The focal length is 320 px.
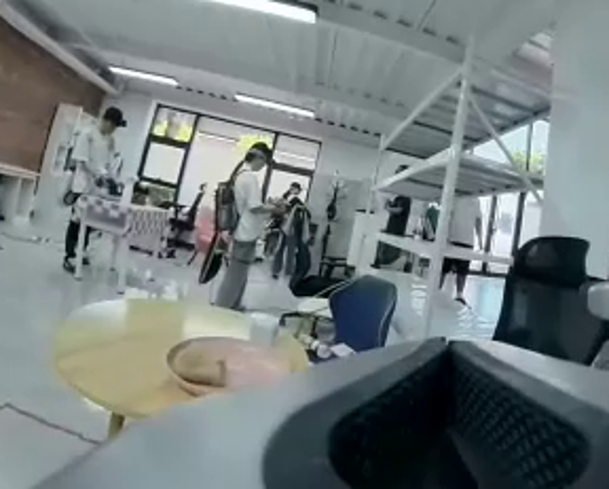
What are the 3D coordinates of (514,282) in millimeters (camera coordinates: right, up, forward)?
(816, -187, 1106)

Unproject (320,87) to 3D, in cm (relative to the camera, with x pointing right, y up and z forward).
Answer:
(11.6, 228.5, 451.6)

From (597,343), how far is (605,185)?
733 mm

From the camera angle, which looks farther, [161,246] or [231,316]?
[161,246]

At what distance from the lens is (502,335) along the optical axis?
1123 mm

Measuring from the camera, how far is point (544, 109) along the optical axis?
129.1 cm

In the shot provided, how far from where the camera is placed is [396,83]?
3.834 m

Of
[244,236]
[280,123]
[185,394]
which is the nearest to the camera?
[185,394]

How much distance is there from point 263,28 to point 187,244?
172.35 inches

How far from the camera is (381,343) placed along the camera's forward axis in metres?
1.466

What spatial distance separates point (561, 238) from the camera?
2.807 ft

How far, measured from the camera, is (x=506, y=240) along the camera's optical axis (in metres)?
6.486

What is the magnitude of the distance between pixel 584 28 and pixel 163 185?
6783 mm

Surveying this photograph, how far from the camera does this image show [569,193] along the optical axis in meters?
0.988

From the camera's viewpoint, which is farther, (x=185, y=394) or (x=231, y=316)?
(x=231, y=316)

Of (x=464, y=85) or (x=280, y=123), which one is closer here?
(x=464, y=85)

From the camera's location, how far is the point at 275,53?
3.934 metres

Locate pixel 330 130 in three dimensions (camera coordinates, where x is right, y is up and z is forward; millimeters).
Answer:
(413, 2147, 5961)

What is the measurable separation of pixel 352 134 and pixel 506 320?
5421mm

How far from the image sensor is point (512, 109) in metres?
1.439

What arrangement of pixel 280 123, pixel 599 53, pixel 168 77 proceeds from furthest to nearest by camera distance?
pixel 280 123 > pixel 168 77 > pixel 599 53

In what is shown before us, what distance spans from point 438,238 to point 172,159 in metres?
6.158

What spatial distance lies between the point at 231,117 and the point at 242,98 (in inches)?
43.08
